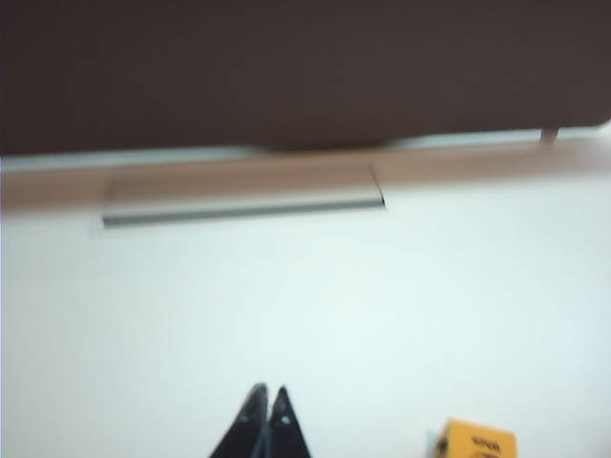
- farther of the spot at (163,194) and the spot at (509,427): The spot at (163,194).
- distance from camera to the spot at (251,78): 581 millimetres.
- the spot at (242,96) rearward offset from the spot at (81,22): 92 millimetres.
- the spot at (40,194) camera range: 603 millimetres.
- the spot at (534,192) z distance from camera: 636 millimetres.
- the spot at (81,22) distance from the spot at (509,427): 621 millimetres.
